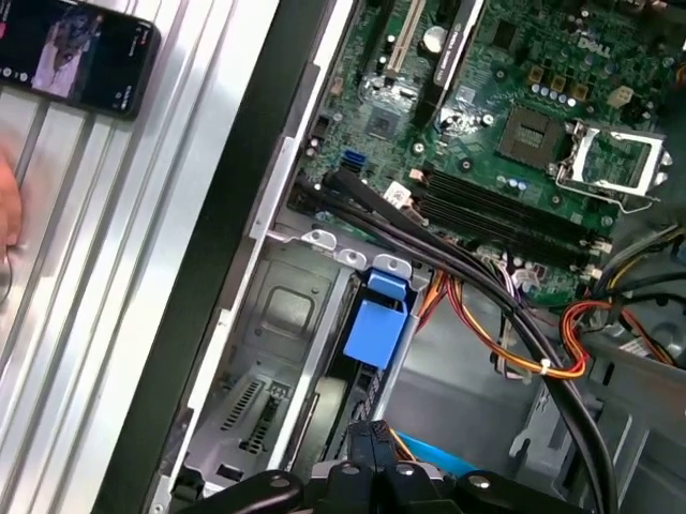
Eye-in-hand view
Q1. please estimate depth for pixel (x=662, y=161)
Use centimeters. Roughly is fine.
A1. 30cm.

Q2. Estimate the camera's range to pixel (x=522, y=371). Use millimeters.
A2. 305mm.

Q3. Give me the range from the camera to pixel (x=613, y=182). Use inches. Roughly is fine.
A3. 13in.

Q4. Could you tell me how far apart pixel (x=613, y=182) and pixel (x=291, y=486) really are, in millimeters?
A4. 335mm.

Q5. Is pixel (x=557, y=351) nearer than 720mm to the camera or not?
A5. Yes.

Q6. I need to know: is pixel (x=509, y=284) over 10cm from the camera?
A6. Yes.

